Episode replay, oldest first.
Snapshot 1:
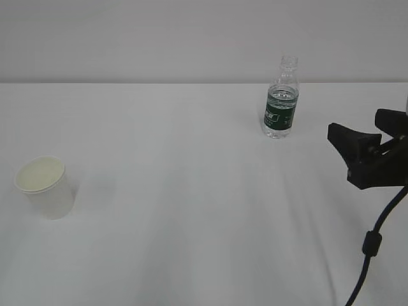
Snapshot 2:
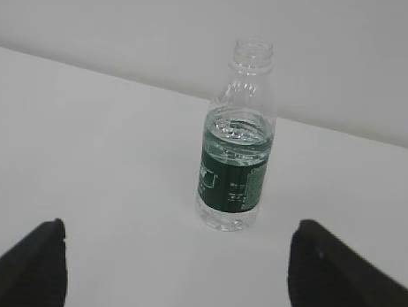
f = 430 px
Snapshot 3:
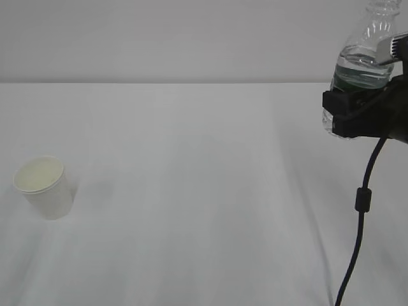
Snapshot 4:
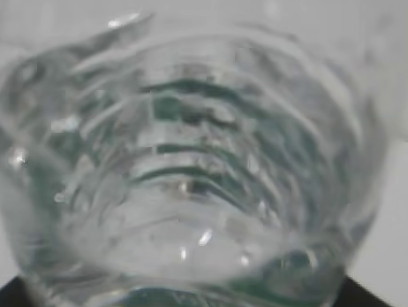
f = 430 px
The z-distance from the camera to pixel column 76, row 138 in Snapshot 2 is 50.1 centimeters.
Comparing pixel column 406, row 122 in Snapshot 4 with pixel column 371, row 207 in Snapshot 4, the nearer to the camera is pixel column 371, row 207 in Snapshot 4.
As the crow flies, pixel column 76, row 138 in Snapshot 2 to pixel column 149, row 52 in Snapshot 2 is 19.0 centimeters.
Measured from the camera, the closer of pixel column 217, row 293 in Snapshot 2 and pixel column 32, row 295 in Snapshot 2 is pixel column 32, row 295 in Snapshot 2.
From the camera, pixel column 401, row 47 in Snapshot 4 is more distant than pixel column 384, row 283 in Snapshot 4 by 9.6 centimeters.
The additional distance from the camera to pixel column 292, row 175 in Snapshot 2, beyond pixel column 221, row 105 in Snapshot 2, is 13.8 centimeters.
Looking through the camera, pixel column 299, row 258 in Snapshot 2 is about 11.1 centimeters away.
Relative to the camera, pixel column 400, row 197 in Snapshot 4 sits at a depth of 44.8 centimeters.
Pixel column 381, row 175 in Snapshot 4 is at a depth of 46.8 centimeters.
